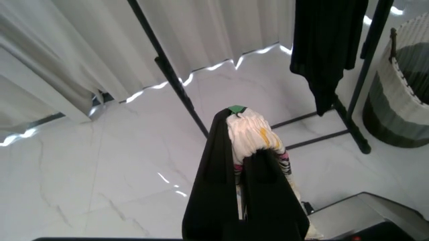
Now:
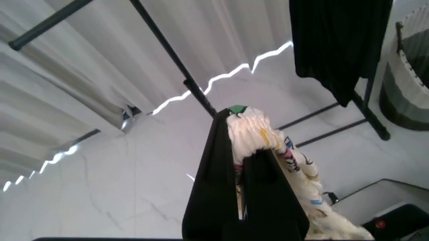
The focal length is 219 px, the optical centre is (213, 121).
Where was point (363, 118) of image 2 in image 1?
[345, 128]
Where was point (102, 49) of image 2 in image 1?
[72, 20]
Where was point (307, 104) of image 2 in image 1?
[290, 108]
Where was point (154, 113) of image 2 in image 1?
[127, 102]
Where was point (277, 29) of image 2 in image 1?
[266, 29]
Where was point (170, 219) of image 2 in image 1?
[128, 220]
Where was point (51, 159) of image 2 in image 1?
[2, 141]
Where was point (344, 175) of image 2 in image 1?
[321, 186]
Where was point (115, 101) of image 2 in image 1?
[85, 83]
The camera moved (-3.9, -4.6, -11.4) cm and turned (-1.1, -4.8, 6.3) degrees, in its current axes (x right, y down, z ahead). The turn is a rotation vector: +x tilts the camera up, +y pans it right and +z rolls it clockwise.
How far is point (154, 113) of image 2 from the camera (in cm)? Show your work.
Match in image 1: (127, 102)
Lens distortion: small
Without the rotation = (127, 102) rotated by (1.1, 4.8, -6.3) degrees = (146, 107)
Shift in x = 146 - 154 = -8 px, too small to triangulate
Estimated depth ≈ 189.7 cm
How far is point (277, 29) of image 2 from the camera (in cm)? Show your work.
Match in image 1: (266, 29)
Lens distortion: small
Without the rotation = (266, 29) rotated by (1.1, 4.8, -6.3) degrees = (275, 15)
Shift in y = 15 - 29 = -14 px
Pixels from centre = 15 - 121 = -106 px
Depth = (focal length × move down - pixels from centre × move ahead) / shift = (219 × (-4.6) - (-106) × (-11.4)) / (-14) = (-1007.4 - 1208.4) / (-14) = -2215.8 / (-14) = 158.3 cm
